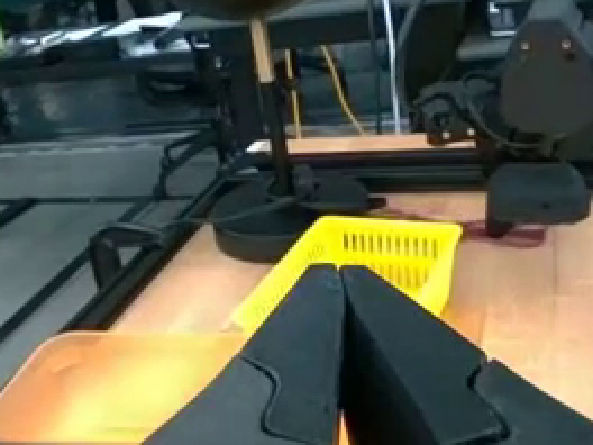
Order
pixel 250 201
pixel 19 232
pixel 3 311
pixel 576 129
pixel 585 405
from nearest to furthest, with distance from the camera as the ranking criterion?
pixel 585 405 < pixel 576 129 < pixel 250 201 < pixel 3 311 < pixel 19 232

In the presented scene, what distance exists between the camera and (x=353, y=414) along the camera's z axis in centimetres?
9.3

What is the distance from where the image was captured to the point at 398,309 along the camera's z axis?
0.295 ft

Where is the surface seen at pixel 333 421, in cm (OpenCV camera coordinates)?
(0.3, 1.7, 6.4)

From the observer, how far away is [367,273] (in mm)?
103

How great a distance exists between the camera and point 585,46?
0.45 meters

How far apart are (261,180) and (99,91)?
3285 millimetres

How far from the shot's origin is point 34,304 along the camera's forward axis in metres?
2.48

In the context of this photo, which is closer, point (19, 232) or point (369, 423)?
point (369, 423)

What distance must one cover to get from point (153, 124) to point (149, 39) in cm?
161.2

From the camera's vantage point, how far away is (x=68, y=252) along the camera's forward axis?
9.336ft

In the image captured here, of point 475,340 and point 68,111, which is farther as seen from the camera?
point 68,111

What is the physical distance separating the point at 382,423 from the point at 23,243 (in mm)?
3149

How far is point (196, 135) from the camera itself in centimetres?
356.2

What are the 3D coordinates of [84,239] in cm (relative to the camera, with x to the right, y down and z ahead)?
(-87.1, 6.7, 294.4)

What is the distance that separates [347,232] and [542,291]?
0.490ft

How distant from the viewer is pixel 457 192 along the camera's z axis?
2.376ft

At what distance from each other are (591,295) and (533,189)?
8.7 centimetres

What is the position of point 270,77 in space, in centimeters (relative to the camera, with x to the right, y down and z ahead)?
(-2.4, -13.0, 64.7)

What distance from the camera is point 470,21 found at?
1025mm

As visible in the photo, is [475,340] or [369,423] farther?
[475,340]

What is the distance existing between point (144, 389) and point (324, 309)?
1.277 ft

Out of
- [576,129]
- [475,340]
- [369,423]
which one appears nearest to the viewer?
[369,423]
